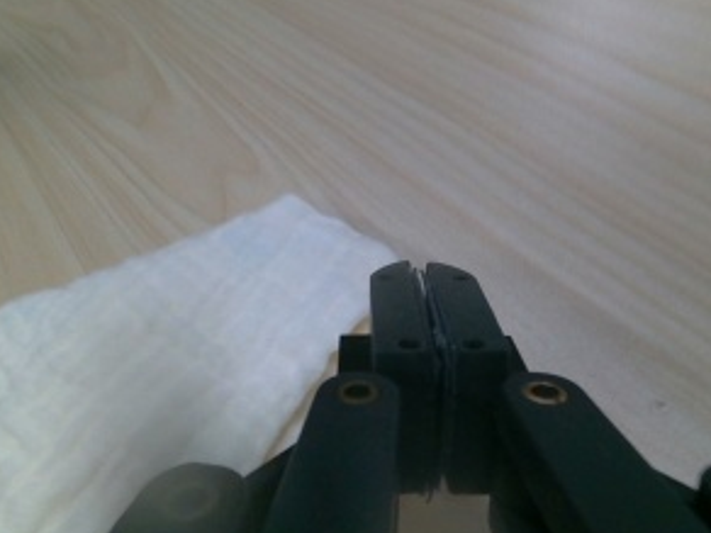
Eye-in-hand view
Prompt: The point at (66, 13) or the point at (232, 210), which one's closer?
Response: the point at (232, 210)

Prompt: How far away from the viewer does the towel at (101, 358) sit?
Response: I'd estimate 0.165 metres.

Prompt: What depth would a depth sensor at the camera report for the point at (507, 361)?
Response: I'd say 0.076 metres.

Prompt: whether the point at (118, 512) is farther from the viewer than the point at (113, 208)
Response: no

